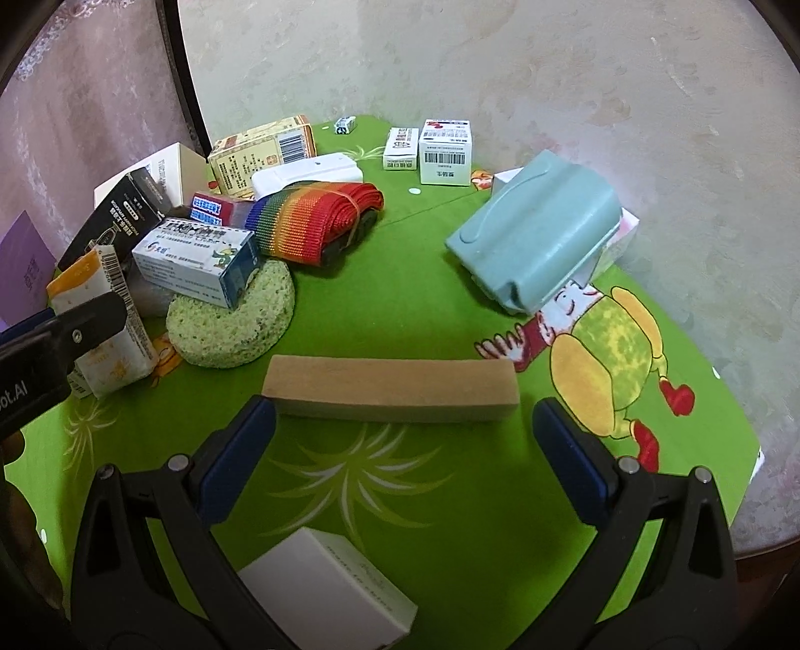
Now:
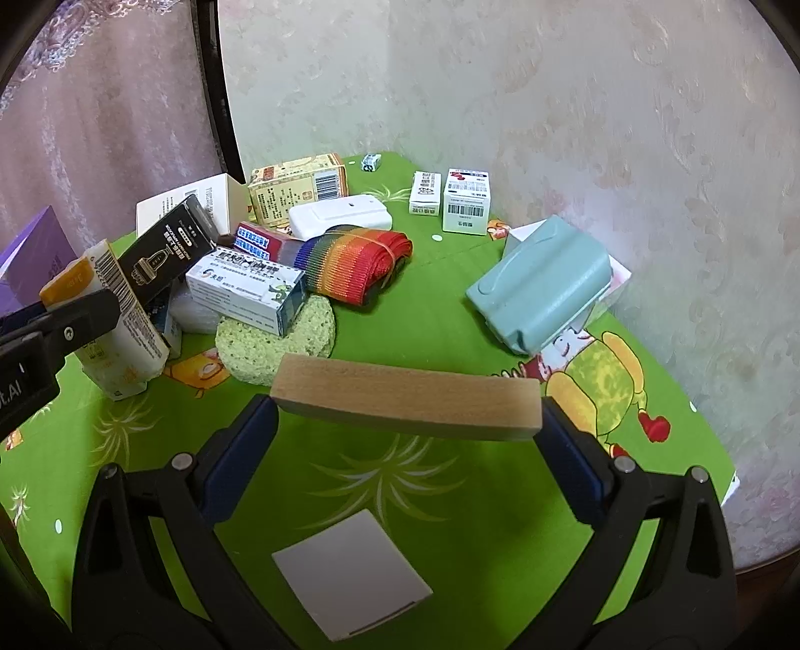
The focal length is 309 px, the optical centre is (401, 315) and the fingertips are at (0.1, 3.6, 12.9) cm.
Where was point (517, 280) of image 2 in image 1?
[506, 223]
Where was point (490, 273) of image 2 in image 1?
[473, 219]
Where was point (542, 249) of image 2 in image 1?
[533, 187]
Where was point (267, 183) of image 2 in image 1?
[228, 151]
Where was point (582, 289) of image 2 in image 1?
[587, 229]
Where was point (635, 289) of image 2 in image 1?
[644, 239]
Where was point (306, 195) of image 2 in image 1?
[270, 159]
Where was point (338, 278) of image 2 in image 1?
[292, 236]
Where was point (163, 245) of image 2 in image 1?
[110, 222]
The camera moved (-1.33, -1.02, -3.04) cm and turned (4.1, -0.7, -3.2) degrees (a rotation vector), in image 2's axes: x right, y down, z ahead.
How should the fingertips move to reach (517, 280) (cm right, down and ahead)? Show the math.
Match in image 1: (506, 223)
Lens distortion: too large to triangulate
Depth by eye ≈ 16.7 cm
Right of the camera ≈ 6.7 cm
Down from the camera ≈ -2.0 cm
From the fingertips = (right, down, depth) - fingertips = (6.7, -2.0, 16.7) - (0.1, 3.6, 12.9) = (6.6, -5.6, 3.8) cm
Is that point where the fingertips would close? no
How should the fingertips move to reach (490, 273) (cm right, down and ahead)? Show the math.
Match in image 1: (473, 219)
Lens distortion: too large to triangulate
Depth by eye ≈ 18.0 cm
Right of the camera ≈ 5.4 cm
Down from the camera ≈ -2.5 cm
From the fingertips = (right, down, depth) - fingertips = (5.4, -2.5, 18.0) - (0.1, 3.6, 12.9) = (5.3, -6.1, 5.1) cm
Is that point where the fingertips would close? no
